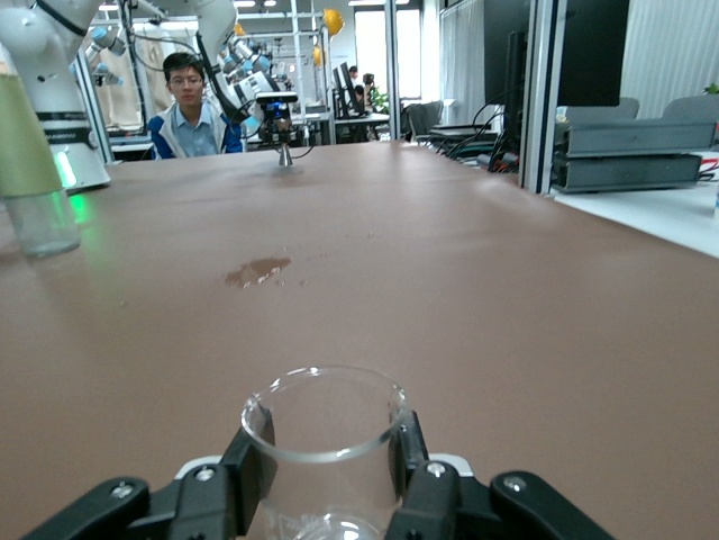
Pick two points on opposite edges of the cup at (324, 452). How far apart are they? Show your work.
True span ≈ 4.0 cm
Edges: (258, 452), (392, 452)
Span in the image = 392 - 258 = 134 px
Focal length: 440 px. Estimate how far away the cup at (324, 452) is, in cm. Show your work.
Distance from the camera = focal length × true span / span in the image = 440 × 4.0 / 134 = 13.1 cm
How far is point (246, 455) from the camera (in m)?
0.128
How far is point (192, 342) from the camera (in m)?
0.355
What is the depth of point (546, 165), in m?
0.735
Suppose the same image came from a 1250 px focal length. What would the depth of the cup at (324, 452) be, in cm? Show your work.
Distance from the camera = focal length × true span / span in the image = 1250 × 4.0 / 134 = 37.3 cm
